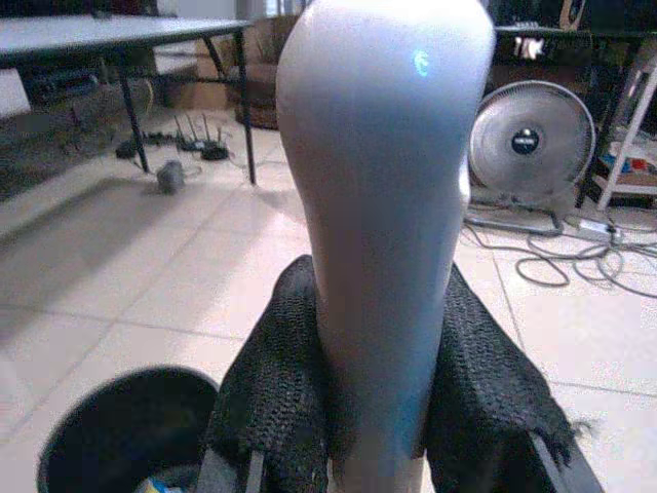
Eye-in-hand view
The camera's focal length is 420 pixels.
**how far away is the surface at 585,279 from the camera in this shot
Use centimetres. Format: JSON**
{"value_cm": 119.1}

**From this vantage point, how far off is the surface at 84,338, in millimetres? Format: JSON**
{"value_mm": 978}

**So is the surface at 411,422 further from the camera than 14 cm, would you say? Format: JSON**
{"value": false}

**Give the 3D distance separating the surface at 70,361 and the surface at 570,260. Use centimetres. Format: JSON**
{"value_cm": 136.3}

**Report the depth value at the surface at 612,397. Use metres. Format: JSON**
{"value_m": 0.863}

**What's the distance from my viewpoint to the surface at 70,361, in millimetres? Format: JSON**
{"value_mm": 922}

